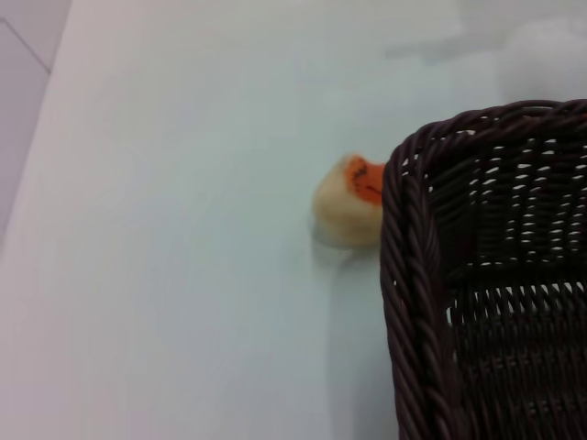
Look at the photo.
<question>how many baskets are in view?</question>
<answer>just one</answer>
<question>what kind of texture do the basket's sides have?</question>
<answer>woven, wicker-like</answer>
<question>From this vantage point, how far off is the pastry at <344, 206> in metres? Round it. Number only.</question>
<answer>0.36</answer>
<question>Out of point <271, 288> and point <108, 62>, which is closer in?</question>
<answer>point <271, 288></answer>
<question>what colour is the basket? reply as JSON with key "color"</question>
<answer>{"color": "dark brown"}</answer>
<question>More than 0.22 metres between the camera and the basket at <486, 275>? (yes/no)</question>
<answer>yes</answer>
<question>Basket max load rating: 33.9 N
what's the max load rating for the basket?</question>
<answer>33.9 N</answer>
